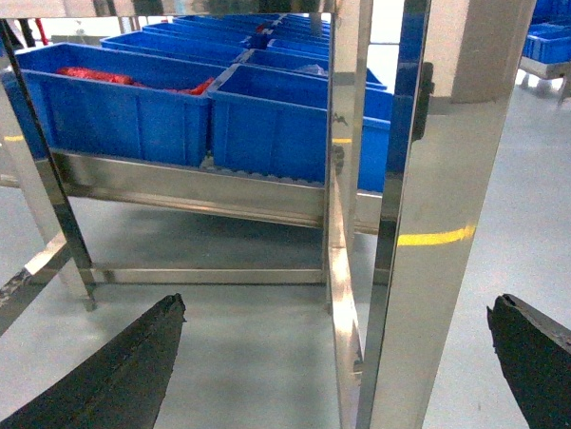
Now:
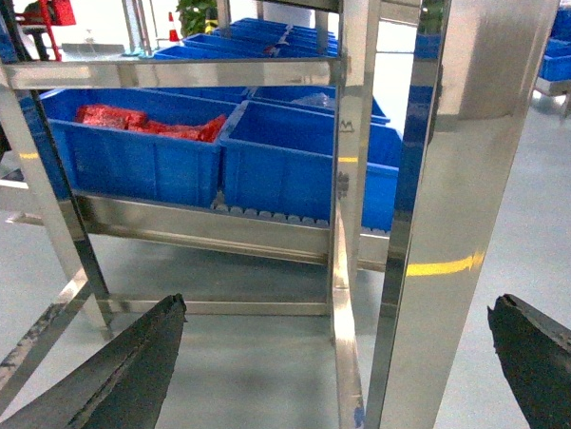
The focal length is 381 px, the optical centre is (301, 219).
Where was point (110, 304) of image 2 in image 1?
[93, 274]
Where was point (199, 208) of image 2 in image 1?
[186, 167]
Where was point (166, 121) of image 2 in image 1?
[152, 85]
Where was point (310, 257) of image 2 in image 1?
[304, 220]
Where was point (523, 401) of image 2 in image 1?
on the gripper
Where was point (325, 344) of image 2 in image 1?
[321, 313]
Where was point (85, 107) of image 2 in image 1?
[66, 69]
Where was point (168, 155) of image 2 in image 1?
[153, 110]
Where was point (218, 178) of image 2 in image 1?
[206, 136]
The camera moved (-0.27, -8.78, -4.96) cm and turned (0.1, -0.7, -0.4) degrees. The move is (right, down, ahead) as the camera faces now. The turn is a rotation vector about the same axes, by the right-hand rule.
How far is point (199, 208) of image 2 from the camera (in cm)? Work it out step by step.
Match in image 1: (186, 167)
Lens distortion: small
With the camera's turn undone = (186, 167) rotated by (-0.1, 0.7, 0.4) degrees = (191, 167)
Shift in y = 167 - 208 = -41 px
Pixels from centre = 167 - 219 = -52 px
Depth = (focal length · move down - pixels from centre · move ahead) / shift = (381 · (-8.78) - (-52) · (-4.96)) / (-41) = (-3345.18 - 257.92) / (-41) = -3603.1 / (-41) = 87.9 cm
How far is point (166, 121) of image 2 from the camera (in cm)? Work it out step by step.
Match in image 1: (152, 85)
Lens distortion: small
With the camera's turn undone = (152, 85) rotated by (-0.1, 0.7, 0.4) degrees = (158, 85)
Shift in y = 85 - 121 = -36 px
Pixels from centre = 85 - 219 = -134 px
Depth = (focal length · move down - pixels from centre · move ahead) / shift = (381 · (-8.78) - (-134) · (-4.96)) / (-36) = (-3345.18 - 664.64) / (-36) = -4009.82 / (-36) = 111.4 cm
